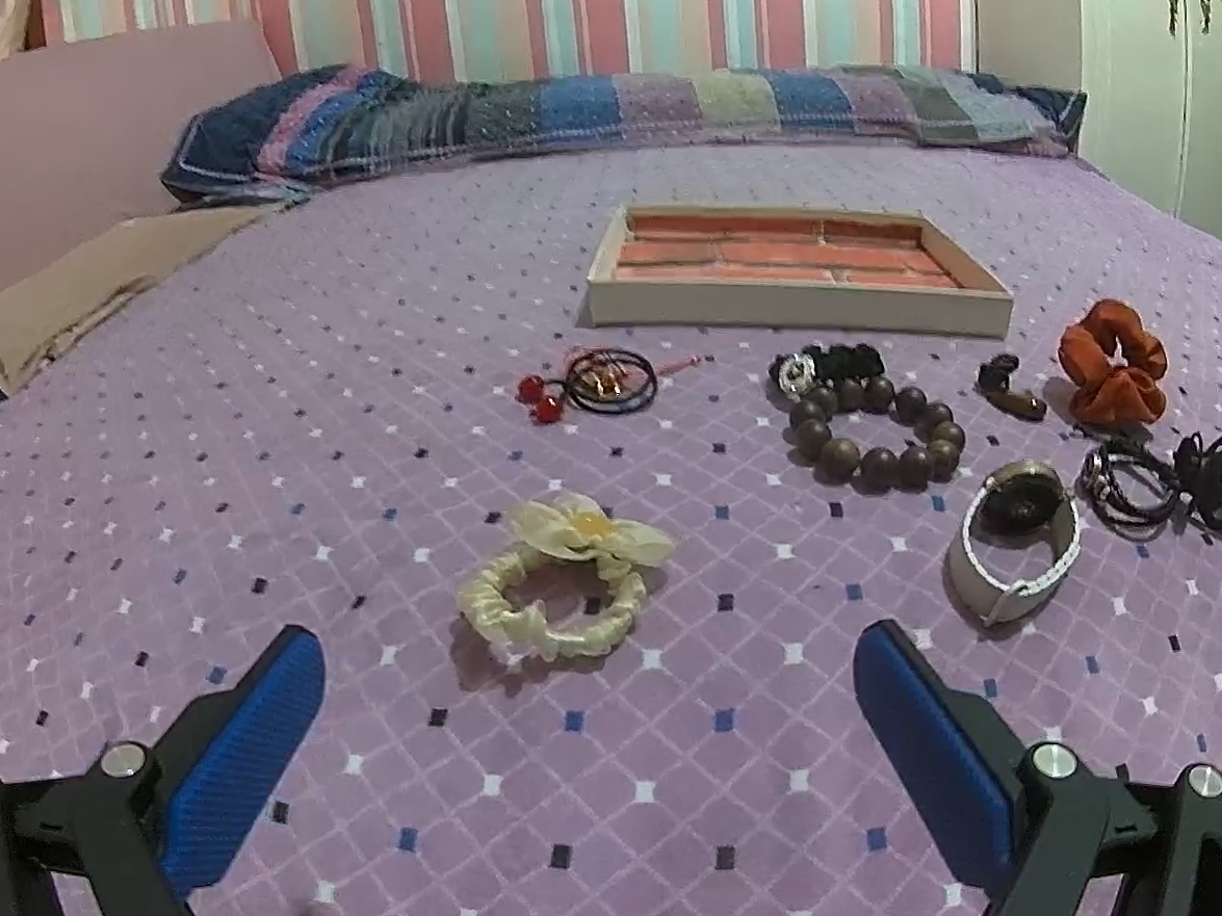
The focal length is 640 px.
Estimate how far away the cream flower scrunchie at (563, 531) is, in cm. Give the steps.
Real size ≈ 6.9 cm
Edges: (515, 666), (599, 507)
Apparent size = √((599 − 515)² + (666 − 507)²) = 180 px
Depth = focal length × real size / apparent size = 640 × 6.9 / 180 = 24.5 cm
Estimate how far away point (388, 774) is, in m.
0.196
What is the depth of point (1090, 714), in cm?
16.8
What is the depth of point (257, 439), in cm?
36.9
